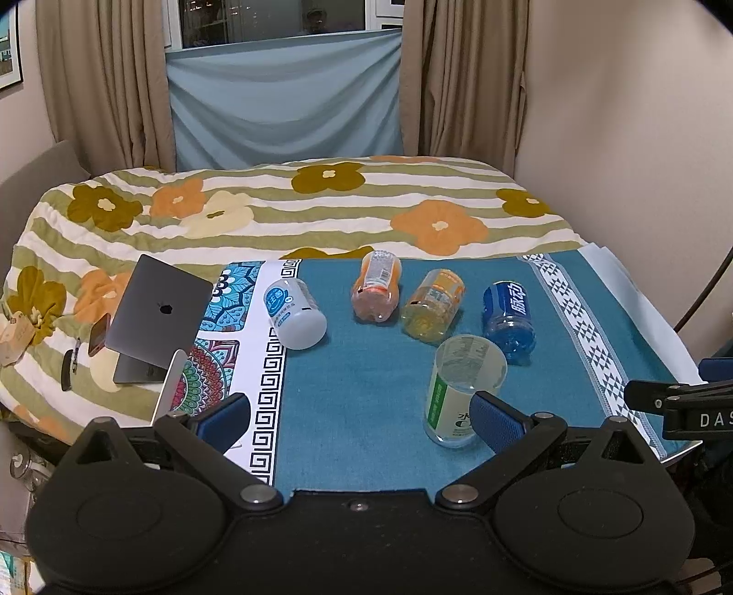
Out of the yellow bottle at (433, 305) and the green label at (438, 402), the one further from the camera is the yellow bottle.
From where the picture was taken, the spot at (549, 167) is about 1.14 m away.
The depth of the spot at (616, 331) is 0.41 m.
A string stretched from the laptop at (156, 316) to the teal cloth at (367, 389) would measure 0.50 m.
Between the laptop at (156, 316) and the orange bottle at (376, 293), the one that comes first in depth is the orange bottle.
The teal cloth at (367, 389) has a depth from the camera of 0.37 m.
